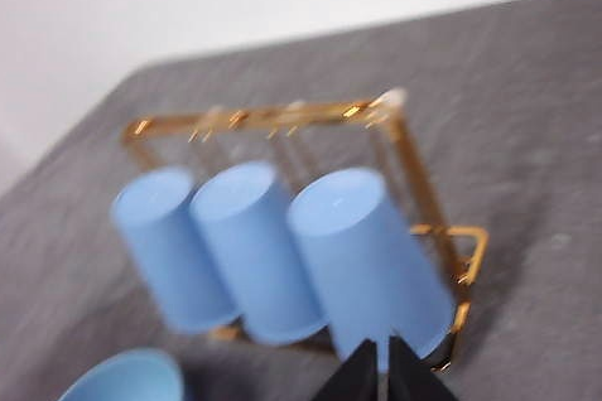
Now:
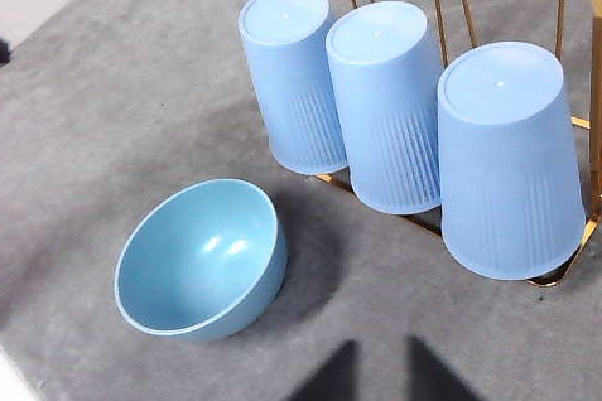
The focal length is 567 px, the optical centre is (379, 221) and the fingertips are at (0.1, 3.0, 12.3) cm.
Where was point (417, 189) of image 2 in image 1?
[305, 313]
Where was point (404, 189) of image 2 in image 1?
[294, 315]
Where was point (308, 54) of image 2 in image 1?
[180, 224]
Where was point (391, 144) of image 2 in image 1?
[272, 278]
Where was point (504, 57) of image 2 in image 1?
[337, 182]
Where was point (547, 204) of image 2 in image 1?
[407, 288]
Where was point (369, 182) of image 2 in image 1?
[261, 314]
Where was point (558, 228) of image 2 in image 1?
[425, 310]
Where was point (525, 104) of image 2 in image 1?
[359, 209]
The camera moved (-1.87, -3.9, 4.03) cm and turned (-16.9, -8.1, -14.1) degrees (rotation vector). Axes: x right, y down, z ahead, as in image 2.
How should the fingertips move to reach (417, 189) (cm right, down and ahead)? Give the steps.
In image 1: (305, 313)
Lens distortion: small
With the camera's turn undone = (305, 313) rotated by (16.9, 8.1, 14.1) degrees = (386, 135)
Parallax in y = 135 − 189 = -54 px
Pixels from centre = 135 − 221 = -86 px
Depth = (focal length × move down − pixels from centre × move ahead) ÷ parallax = (567 × (-3.9) − (-86) × 4.03) ÷ (-54) = (-2211.3 − (-346.58)) ÷ (-54) = -1864.72 ÷ (-54) = 34.5 cm
Right of the camera = (x − centre x) × depth ÷ focal length = (417 − 379) × 34.5 ÷ 567 = 2.3 cm
Down from the camera = (y − centre y) × depth ÷ focal length = (189 − 221) × 34.5 ÷ 567 = -1.9 cm
Offset = (right, down, depth) − fingertips = (2.3, -1.9, 34.5) − (0.1, 3.0, 12.3) = (2.2, -4.9, 22.2) cm
Between the fingers? no
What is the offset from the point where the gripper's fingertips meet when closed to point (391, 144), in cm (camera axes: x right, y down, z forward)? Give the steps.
In image 1: (272, 278)
Lens distortion: small
With the camera's turn undone = (272, 278) rotated by (16.9, 8.1, 14.1) degrees = (362, 93)
Parallax in y = 93 − 144 = -51 px
Pixels from centre = 93 − 221 = -128 px
Depth = (focal length × move down − pixels from centre × move ahead) ÷ parallax = (567 × (-3.9) − (-128) × 4.03) ÷ (-51) = (-2211.3 − (-515.84)) ÷ (-51) = -1695.46 ÷ (-51) = 33.2 cm
Right of the camera = (x − centre x) × depth ÷ focal length = (391 − 379) × 33.2 ÷ 567 = 0.7 cm
Down from the camera = (y − centre y) × depth ÷ focal length = (144 − 221) × 33.2 ÷ 567 = -4.5 cm
Offset = (right, down, depth) − fingertips = (0.7, -4.5, 33.2) − (0.1, 3.0, 12.3) = (0.6, -7.5, 20.9) cm
Between the fingers? no
